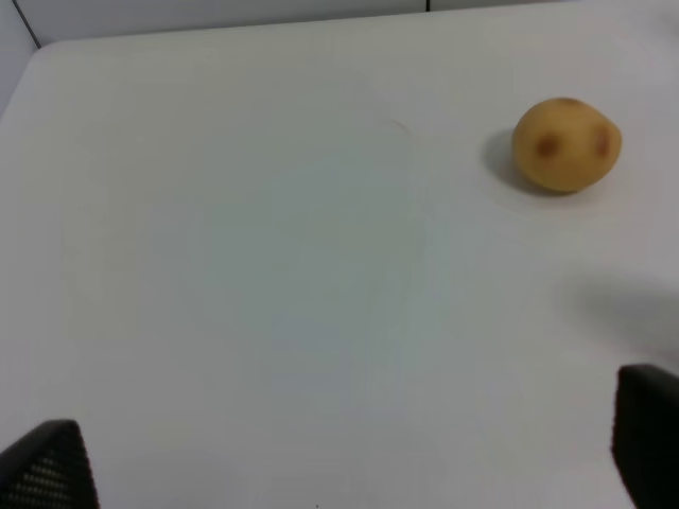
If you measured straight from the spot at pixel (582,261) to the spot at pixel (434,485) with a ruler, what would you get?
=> 19.0 centimetres
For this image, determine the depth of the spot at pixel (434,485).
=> 35.1 centimetres
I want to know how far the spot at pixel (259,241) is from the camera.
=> 47.5 centimetres
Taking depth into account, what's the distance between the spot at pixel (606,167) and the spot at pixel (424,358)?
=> 18.9 centimetres
